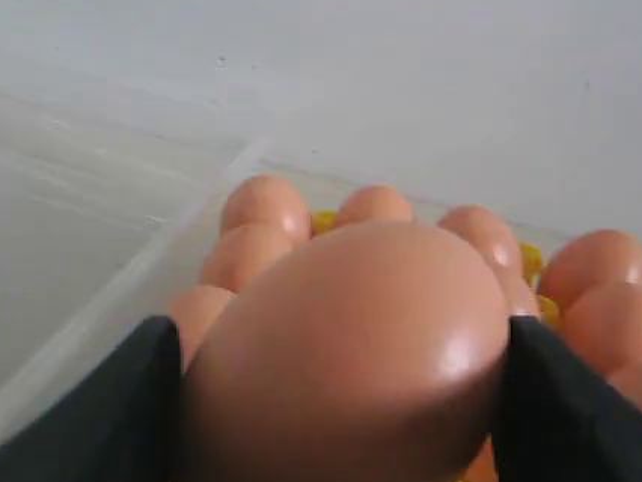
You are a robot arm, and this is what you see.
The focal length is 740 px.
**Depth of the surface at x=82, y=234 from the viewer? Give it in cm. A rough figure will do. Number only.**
41

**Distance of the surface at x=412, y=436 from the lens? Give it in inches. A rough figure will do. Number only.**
4

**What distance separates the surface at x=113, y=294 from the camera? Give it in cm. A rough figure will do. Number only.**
37

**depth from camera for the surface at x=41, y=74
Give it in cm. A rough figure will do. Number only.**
52

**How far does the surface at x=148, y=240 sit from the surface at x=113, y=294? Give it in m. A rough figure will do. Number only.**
0.05

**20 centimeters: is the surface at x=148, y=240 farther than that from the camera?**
Yes

